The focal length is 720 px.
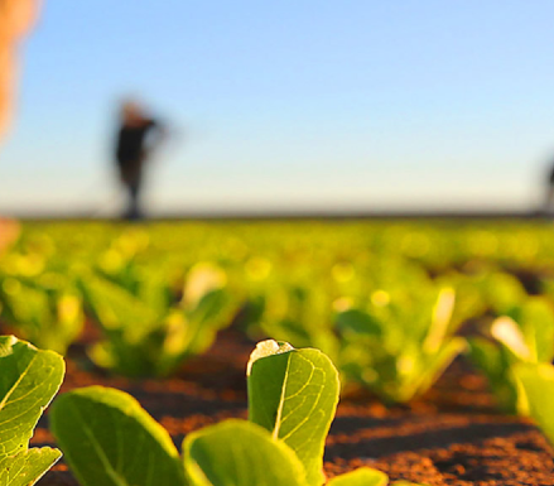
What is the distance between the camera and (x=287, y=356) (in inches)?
35.8

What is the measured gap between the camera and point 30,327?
2.60 meters

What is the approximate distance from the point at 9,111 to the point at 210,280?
8900 millimetres

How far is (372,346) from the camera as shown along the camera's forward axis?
2.15 m

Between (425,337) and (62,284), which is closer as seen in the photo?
(425,337)

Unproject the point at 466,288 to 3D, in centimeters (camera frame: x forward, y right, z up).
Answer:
(298, 77, -19)

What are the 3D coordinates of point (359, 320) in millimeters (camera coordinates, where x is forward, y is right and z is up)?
(2090, 236, -222)

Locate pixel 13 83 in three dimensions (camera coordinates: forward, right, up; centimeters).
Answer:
(1036, -389, 235)

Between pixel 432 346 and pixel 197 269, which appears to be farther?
pixel 197 269

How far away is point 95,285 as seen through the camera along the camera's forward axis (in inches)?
88.6

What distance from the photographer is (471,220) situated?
26791 millimetres

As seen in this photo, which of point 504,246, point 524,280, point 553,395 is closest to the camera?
point 553,395

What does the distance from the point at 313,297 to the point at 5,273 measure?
4.45 ft

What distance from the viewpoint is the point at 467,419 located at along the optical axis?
81.4 inches

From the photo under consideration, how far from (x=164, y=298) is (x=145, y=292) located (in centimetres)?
9

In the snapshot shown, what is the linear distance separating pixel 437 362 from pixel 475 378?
73 centimetres

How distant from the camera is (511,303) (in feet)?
8.19

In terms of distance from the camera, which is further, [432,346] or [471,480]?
[432,346]

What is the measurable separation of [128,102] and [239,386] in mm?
17162

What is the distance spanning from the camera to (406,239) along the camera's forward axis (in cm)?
894

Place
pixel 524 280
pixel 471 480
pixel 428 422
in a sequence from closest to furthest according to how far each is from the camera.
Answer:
1. pixel 471 480
2. pixel 428 422
3. pixel 524 280

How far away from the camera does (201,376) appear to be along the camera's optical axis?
104 inches

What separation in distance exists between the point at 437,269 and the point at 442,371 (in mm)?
4467
